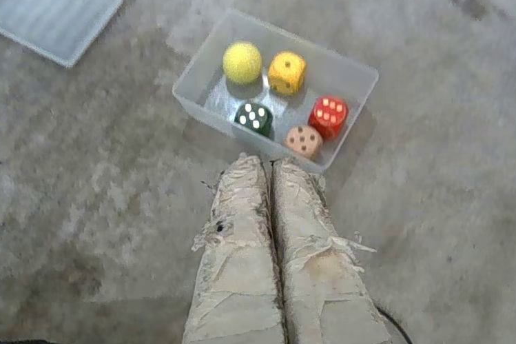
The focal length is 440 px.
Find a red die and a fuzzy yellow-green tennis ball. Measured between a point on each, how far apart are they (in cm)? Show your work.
Red die: pixel (329, 108), depth ≈ 66.7 cm
Fuzzy yellow-green tennis ball: pixel (244, 61), depth ≈ 70.3 cm
Offset across the image ≈ 15.2 cm
Depth offset = 70.3 - 66.7 = 3.6 cm
Total distance = √(offset across the image² + depth offset²) = √(15.2² + 3.6²) = 15.6 cm
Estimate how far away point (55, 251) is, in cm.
70.1
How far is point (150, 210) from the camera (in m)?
0.706
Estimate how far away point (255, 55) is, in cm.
70.6
